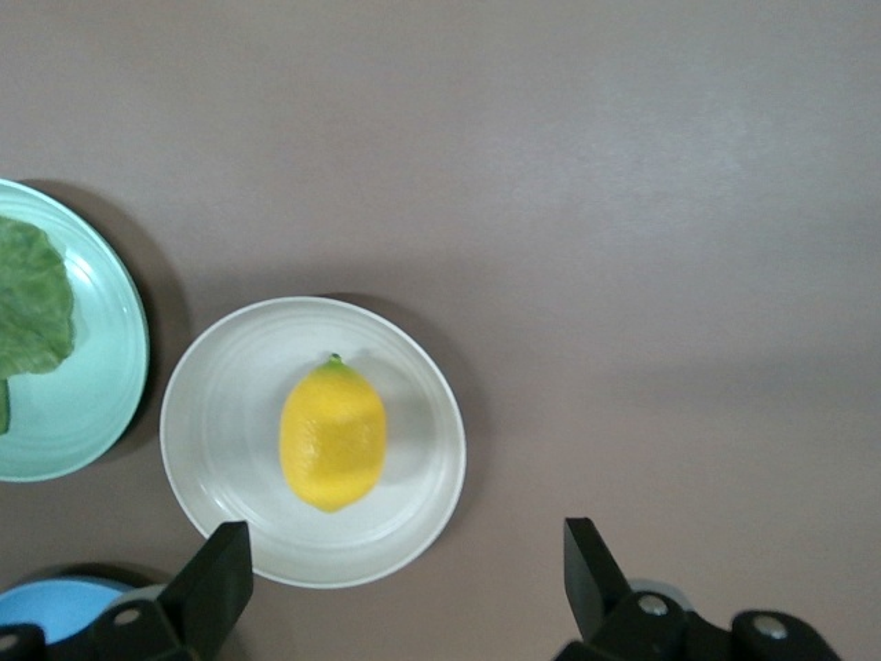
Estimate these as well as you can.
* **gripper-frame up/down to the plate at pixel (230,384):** Up 0.3 centimetres
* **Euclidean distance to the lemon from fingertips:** 14.2 centimetres
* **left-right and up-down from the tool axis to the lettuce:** Left 25.5 centimetres, up 6.7 centimetres
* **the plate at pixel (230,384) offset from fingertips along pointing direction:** 19.4 centimetres
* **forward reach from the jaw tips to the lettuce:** 19.4 centimetres
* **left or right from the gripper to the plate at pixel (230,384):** Left
